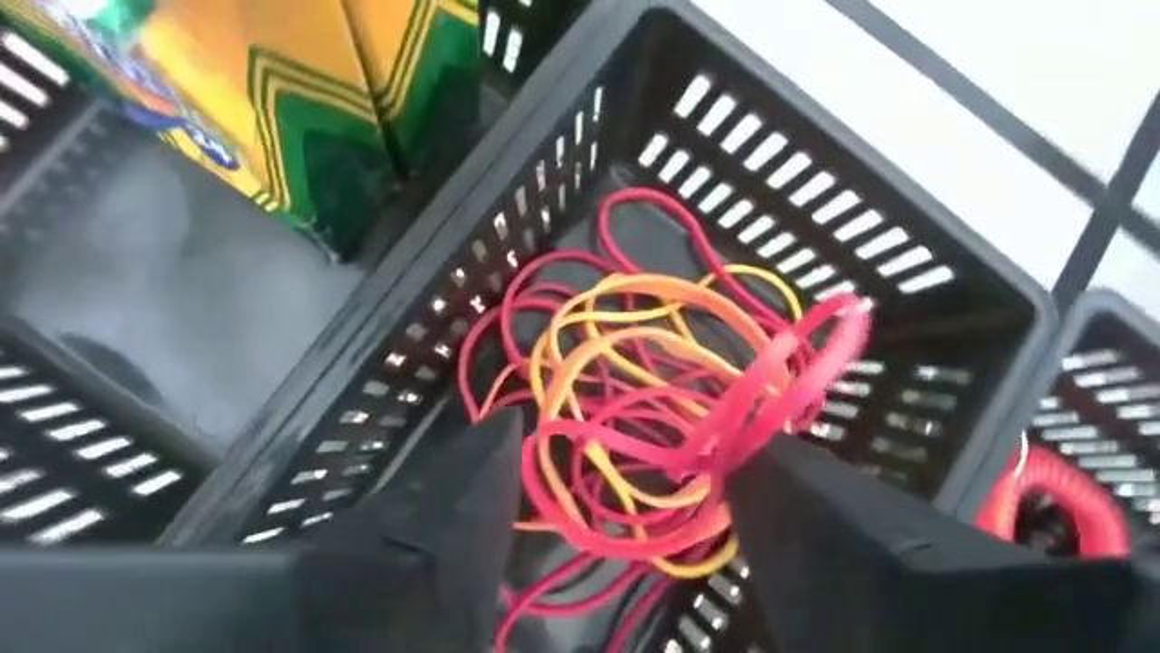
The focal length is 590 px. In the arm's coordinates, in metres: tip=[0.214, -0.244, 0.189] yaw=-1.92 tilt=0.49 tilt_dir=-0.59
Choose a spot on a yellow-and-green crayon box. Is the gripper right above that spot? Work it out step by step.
Yellow-and-green crayon box: at (296, 91)
Going straight down, the gripper lands at: (601, 421)
Error right in the picture ≈ -0.057 m
Error up in the picture ≈ 0.054 m
Picture right, in the arm's axes = (cos(yaw), sin(yaw)) = (cos(-1.92), sin(-1.92)) = (-0.342, -0.940)
Picture up, in the arm's axes = (-sin(yaw), cos(yaw)) = (0.940, -0.342)
Move = error right * picture right + error up * picture up = -0.057 * (-0.342, -0.940) + 0.054 * (0.940, -0.342) = (0.070, 0.035) m
New position = tip + move = (0.214, -0.244) + (0.070, 0.035) = (0.284, -0.209) m
Length of the move = sqrt(0.070^2 + 0.035^2) = 0.078 m
Lined up (within 0.02 m)? 0.078 >= 0.02, so no
